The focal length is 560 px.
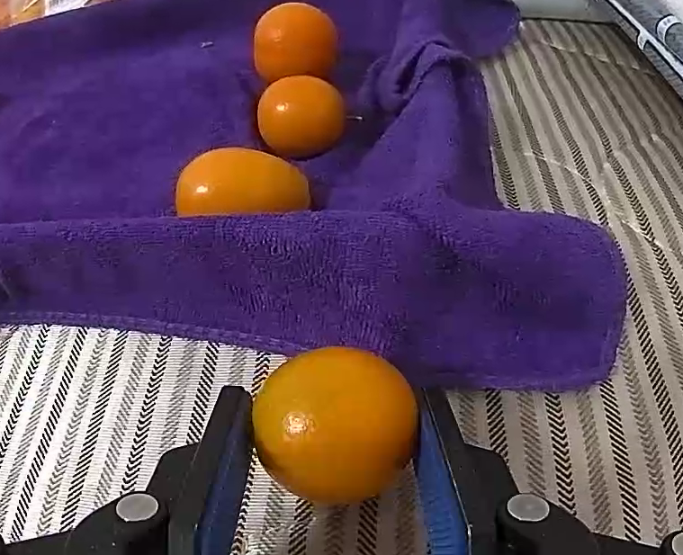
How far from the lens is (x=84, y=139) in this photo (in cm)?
24.1

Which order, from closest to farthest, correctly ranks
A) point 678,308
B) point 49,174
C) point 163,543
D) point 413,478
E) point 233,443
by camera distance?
1. point 163,543
2. point 233,443
3. point 413,478
4. point 678,308
5. point 49,174

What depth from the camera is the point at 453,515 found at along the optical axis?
3.10 inches

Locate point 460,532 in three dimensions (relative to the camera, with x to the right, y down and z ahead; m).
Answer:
(0.017, 0.038, 0.074)

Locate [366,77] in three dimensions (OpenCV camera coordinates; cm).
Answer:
(1.1, -8.6, 22.9)

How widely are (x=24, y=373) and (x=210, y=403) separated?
6.8 centimetres

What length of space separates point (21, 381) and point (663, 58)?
281 millimetres

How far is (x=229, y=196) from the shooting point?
16.1 centimetres

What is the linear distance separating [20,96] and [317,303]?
27.2 cm

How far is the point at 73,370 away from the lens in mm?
159

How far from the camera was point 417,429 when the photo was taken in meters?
0.109

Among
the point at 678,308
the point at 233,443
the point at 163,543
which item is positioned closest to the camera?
the point at 163,543

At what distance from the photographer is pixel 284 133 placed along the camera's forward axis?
0.637ft

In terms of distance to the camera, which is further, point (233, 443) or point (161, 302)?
point (161, 302)

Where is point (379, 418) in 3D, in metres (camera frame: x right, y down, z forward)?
(0.007, 0.027, 0.103)

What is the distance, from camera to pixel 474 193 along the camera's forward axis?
152 millimetres

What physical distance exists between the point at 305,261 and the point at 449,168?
0.047 metres

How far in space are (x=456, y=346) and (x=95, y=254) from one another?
0.338 feet

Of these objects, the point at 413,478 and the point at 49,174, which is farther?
the point at 49,174

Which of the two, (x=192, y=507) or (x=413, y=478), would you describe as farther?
(x=413, y=478)

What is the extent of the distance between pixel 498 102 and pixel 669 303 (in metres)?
0.122

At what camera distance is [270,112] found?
195mm

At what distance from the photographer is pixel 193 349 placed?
16.0 centimetres
